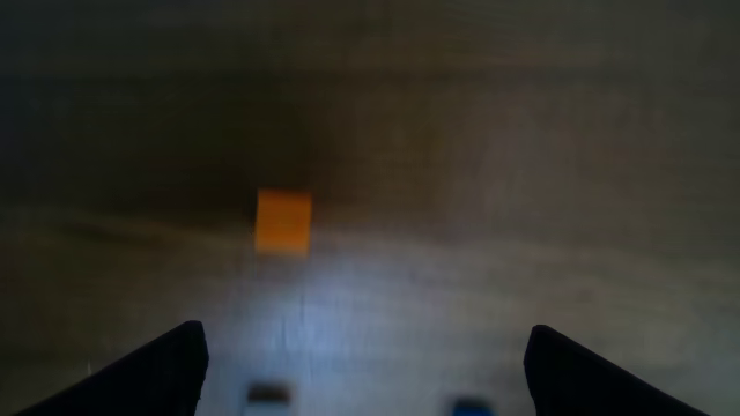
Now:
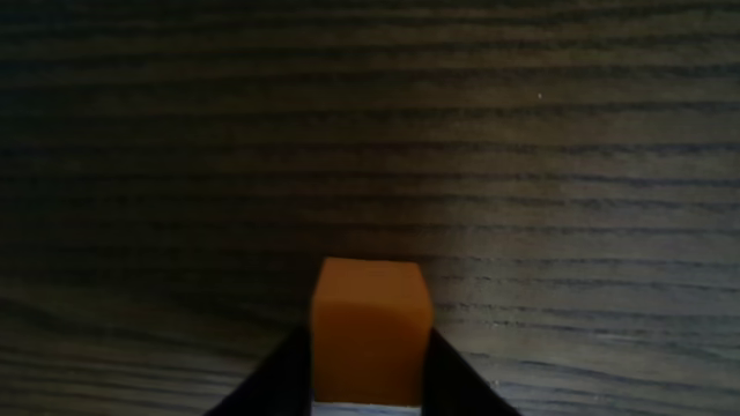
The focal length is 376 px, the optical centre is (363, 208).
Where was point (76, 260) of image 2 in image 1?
[121, 196]
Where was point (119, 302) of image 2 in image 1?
[143, 220]
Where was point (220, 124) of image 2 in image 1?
[208, 123]
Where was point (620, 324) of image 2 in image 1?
[418, 228]
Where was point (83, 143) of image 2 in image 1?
[133, 132]
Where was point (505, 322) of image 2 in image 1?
[359, 229]
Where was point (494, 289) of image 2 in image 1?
[351, 210]
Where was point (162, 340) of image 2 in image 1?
[167, 242]
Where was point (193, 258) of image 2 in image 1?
[189, 193]
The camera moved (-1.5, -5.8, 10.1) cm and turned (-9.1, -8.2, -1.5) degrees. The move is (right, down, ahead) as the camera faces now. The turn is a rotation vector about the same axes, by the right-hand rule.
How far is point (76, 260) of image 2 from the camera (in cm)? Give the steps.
Same point in image 1: (121, 196)
Lens distortion: small
Corrected for the turn = (121, 196) rotated by (9.1, 8.2, 1.5) degrees = (189, 133)
Parallax in y = 133 − 260 = -127 px
Pixels from centre = 133 − 208 = -75 px
Depth = (focal length × move down − pixels from centre × move ahead) ÷ parallax = (376 × (-5.8) − (-75) × 10.1) ÷ (-127) = (-2180.8 − (-757.5)) ÷ (-127) = -1423.3 ÷ (-127) = 11.2 cm
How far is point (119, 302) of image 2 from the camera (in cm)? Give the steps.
Same point in image 1: (143, 220)
Lens distortion: small
Corrected for the turn = (143, 220) rotated by (9.1, 8.2, 1.5) degrees = (209, 156)
Parallax in y = 156 − 302 = -146 px
Pixels from centre = 156 − 208 = -52 px
Depth = (focal length × move down − pixels from centre × move ahead) ÷ parallax = (376 × (-5.8) − (-52) × 10.1) ÷ (-146) = (-2180.8 − (-525.2)) ÷ (-146) = -1655.6 ÷ (-146) = 11.3 cm
